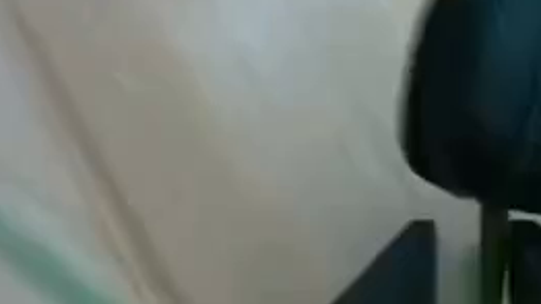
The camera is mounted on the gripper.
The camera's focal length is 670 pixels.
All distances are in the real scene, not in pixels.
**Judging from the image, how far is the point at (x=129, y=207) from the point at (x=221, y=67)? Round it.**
~4 centimetres.

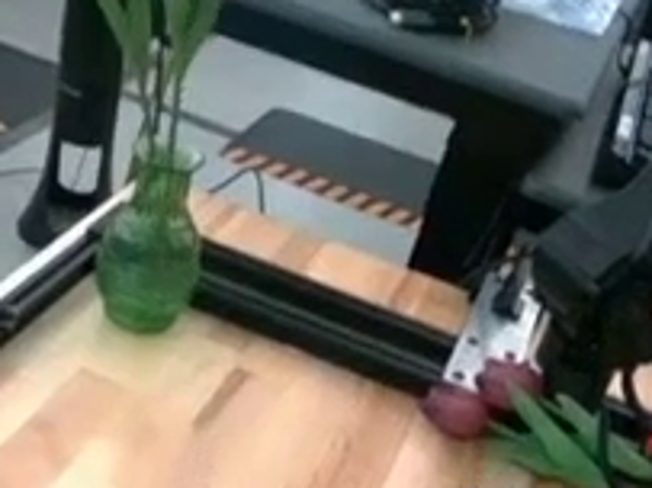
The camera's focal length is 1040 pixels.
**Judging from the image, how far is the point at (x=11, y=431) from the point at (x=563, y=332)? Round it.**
~38 centimetres.

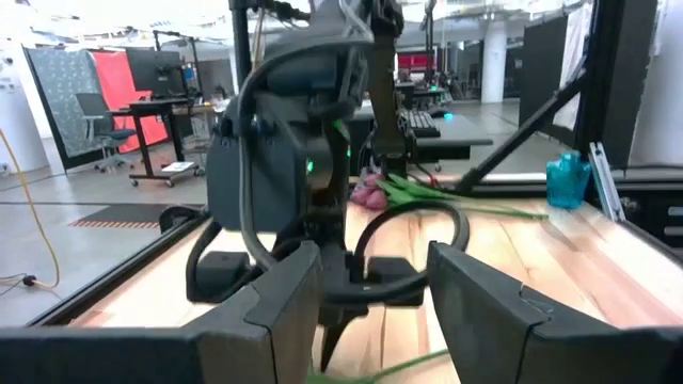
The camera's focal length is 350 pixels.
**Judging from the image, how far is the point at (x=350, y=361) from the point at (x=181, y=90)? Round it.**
~463 centimetres.

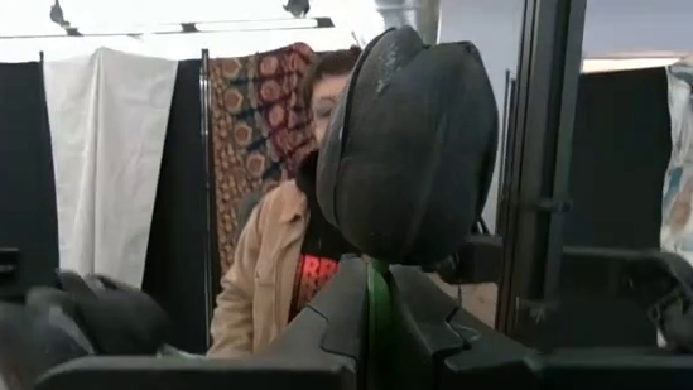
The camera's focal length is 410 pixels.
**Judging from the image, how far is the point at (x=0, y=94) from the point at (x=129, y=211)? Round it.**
~117 centimetres.

